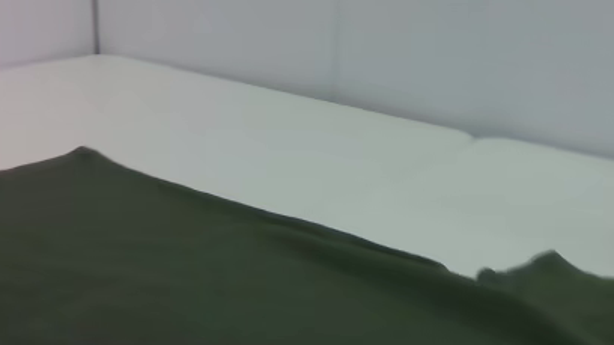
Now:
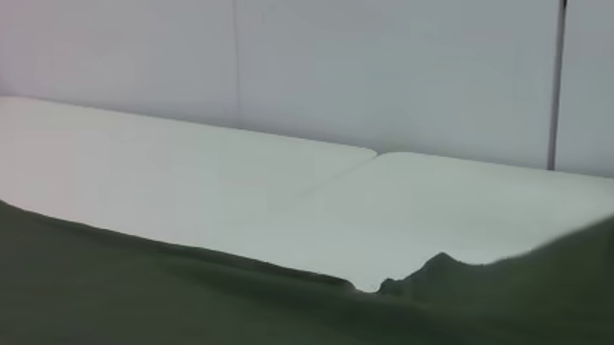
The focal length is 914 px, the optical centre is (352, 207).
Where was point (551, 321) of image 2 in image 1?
out of view
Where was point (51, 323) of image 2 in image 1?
[154, 279]
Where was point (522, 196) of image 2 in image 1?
out of view
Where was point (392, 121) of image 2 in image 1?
[490, 106]
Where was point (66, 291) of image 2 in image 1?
[168, 249]
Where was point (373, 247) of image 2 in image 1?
[469, 232]
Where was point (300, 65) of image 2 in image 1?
[401, 43]
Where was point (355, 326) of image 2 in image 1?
[452, 308]
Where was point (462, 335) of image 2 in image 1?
[562, 327]
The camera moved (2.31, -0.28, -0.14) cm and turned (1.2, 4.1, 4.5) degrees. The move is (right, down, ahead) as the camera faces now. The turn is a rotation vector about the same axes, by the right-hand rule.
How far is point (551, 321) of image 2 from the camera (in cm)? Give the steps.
In image 1: out of view, so can't triangulate
Estimated depth ≈ 55.4 cm
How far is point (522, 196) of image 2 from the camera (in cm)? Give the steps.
In image 1: out of view, so can't triangulate
Estimated depth ≈ 79.5 cm
